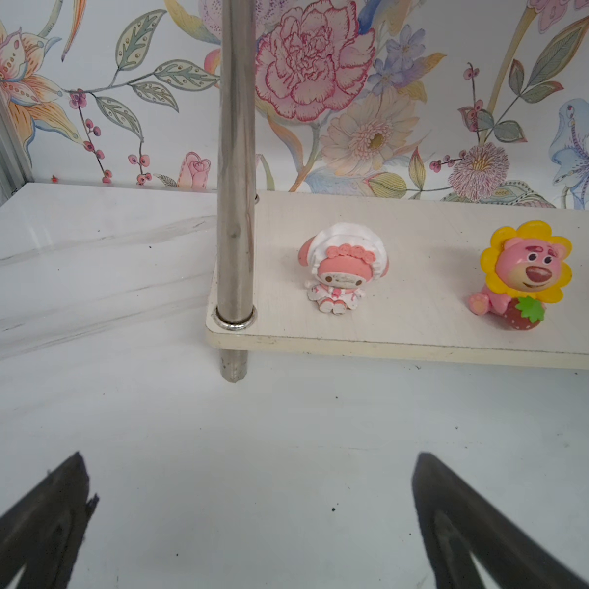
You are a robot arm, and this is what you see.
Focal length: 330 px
In this image, how far are the gripper's fingertips from the whitish figurine located at (x=346, y=254)?
A: 9.6 cm B: 14.5 cm C: 6.4 cm

B

